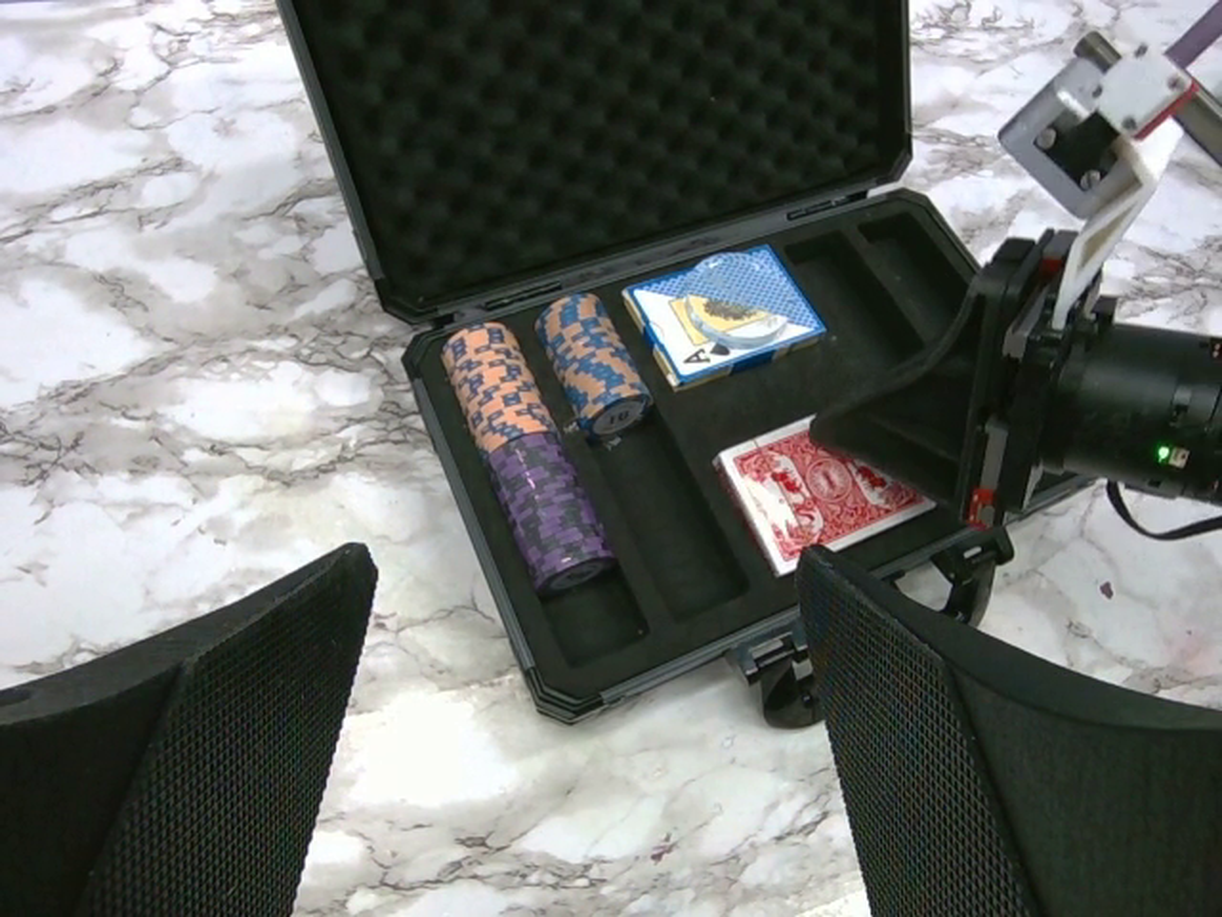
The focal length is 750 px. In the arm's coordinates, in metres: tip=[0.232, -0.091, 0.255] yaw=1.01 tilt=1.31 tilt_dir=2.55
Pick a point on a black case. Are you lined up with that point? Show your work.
Black case: pixel (531, 151)
Going straight down, the gripper lands at: (560, 698)
Offset right in the image ≈ -0.024 m
Offset up in the image ≈ 0.277 m
Image right, in the arm's axes = (cos(yaw), sin(yaw)) = (cos(1.01), sin(1.01)) = (0.532, 0.847)
Image up, in the arm's axes = (-sin(yaw), cos(yaw)) = (-0.847, 0.532)
Move = offset right * image right + offset up * image up = -0.024 * (0.532, 0.847) + 0.277 * (-0.847, 0.532) = (-0.247, 0.127) m
Goal = tip + move = (0.232, -0.091) + (-0.247, 0.127) = (-0.015, 0.036) m
Distance to move = sqrt((-0.247)^2 + 0.127^2) = 0.278 m
Lined up (within 0.02 m)? 0.278 >= 0.02, so no
